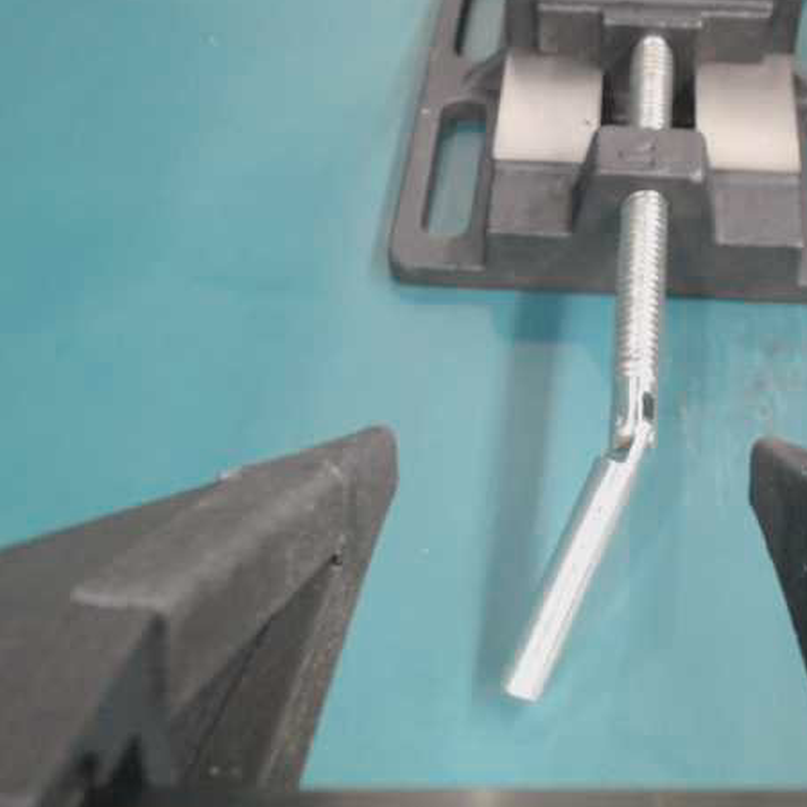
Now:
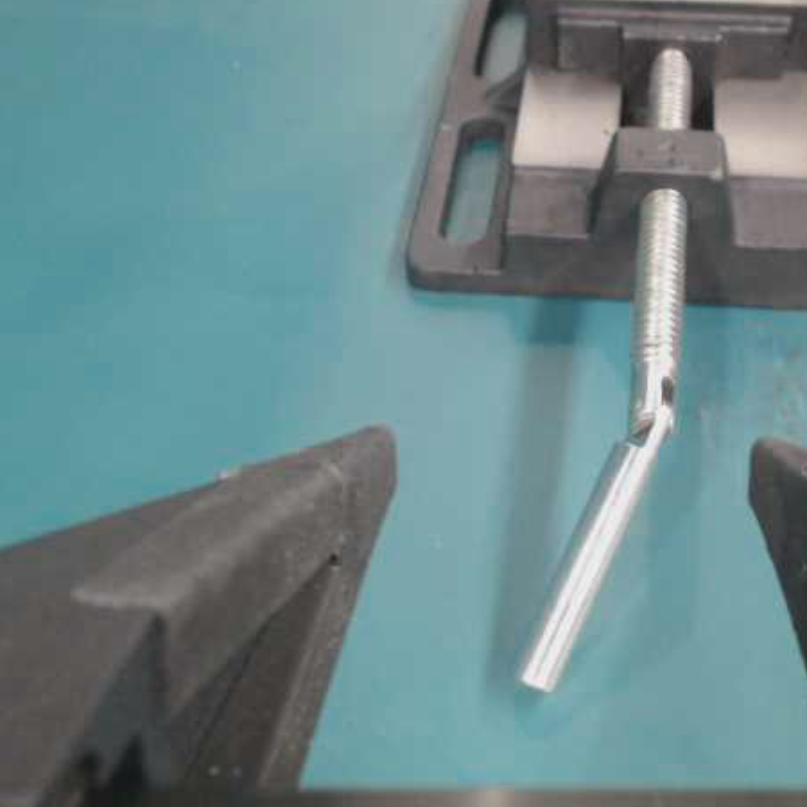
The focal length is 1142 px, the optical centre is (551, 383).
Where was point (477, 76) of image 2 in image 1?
[458, 53]
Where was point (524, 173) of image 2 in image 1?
[505, 167]
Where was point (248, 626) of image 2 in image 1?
on the gripper
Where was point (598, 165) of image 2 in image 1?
[579, 159]
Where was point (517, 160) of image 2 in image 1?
[498, 154]
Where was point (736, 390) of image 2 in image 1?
[716, 387]
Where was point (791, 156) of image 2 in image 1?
[773, 147]
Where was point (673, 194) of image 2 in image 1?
[654, 196]
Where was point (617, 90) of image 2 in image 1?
[598, 75]
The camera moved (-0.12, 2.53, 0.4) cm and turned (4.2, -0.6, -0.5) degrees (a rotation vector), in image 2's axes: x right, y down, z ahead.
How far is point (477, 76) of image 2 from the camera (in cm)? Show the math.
Same point in image 1: (458, 53)
Lens distortion: small
Corrected for the turn = (458, 53) rotated by (-4.2, 0.6, 0.5) degrees = (474, 141)
Shift in y = 141 - 76 = 65 px
Pixels from centre = 141 - 383 = -242 px
Depth = (focal length · move down - pixels from centre · move ahead) / shift = (1142 · 2.53 - (-242) · 0.4) / 65 = (2889.26 - (-96.8)) / 65 = 2986.06 / 65 = 45.9 cm
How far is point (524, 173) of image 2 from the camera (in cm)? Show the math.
Same point in image 1: (505, 167)
Lens distortion: small
Corrected for the turn = (505, 167) rotated by (-4.2, 0.6, 0.5) degrees = (519, 252)
Shift in y = 252 - 173 = 79 px
Pixels from centre = 252 - 383 = -131 px
Depth = (focal length · move down - pixels from centre · move ahead) / shift = (1142 · 2.53 - (-131) · 0.4) / 79 = (2889.26 - (-52.4)) / 79 = 2941.66 / 79 = 37.2 cm
